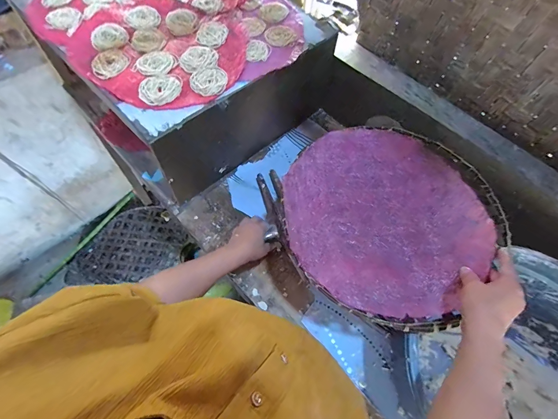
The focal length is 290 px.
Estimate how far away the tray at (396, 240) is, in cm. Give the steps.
Edge pixels: (286, 233), (511, 233)
Physical size ≈ 39.0 cm
Size in pixels = 511 - 286 = 225 px
Distance from the camera = focal length · physical size / size in pixels = 290 · 39.0 / 225 = 50.3 cm
